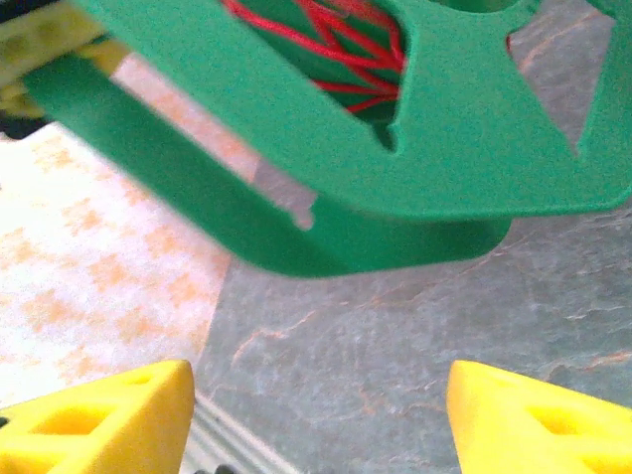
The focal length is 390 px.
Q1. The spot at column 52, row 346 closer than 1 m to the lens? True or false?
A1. true

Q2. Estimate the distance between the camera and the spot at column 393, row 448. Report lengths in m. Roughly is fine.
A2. The depth of the spot at column 393, row 448 is 0.33 m.

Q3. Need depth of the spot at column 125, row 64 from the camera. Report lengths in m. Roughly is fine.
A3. The camera depth at the spot at column 125, row 64 is 0.62 m.

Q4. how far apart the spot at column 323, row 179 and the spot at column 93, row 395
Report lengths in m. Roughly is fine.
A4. Between the spot at column 323, row 179 and the spot at column 93, row 395, the distance is 0.06 m.

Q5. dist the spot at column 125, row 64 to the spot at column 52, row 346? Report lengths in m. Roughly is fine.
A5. The estimated distance from the spot at column 52, row 346 to the spot at column 125, row 64 is 0.44 m.

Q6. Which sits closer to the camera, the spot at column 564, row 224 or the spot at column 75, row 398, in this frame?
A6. Comparing the spot at column 564, row 224 with the spot at column 75, row 398, the nearer to the camera is the spot at column 75, row 398.

